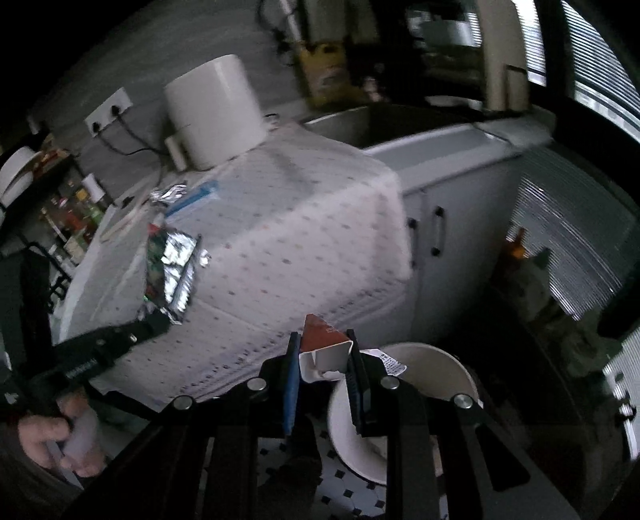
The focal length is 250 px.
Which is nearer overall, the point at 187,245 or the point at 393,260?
the point at 187,245

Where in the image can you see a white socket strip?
(109, 111)

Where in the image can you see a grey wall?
(168,60)

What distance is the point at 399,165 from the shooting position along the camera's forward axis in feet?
1.022

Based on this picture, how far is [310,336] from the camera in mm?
123

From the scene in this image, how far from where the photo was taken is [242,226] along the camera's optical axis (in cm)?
30.5

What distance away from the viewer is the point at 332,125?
1.984 feet

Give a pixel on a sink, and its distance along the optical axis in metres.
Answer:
(360, 124), 0.623 metres

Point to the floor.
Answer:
(332,500)

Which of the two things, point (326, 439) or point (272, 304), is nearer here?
point (272, 304)

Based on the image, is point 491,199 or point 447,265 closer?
point 491,199

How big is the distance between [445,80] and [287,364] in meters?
0.660

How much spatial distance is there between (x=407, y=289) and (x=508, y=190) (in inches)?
13.43

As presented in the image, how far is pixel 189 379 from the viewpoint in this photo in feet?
1.381

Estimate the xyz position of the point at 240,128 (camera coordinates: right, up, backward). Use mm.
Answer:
(-178, 330, -465)

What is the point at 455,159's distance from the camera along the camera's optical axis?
0.312 metres

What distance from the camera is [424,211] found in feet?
1.230

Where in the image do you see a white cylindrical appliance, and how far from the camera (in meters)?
(216, 108), 0.410 meters

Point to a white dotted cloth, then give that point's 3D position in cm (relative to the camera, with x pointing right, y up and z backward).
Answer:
(304, 224), at (-1.9, 6.1, -29.5)

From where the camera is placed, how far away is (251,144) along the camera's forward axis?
502 mm

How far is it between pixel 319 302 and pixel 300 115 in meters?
0.622

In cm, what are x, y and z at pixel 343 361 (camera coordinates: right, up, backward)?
(1.1, -4.1, -11.2)

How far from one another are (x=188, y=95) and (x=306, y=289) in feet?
1.583
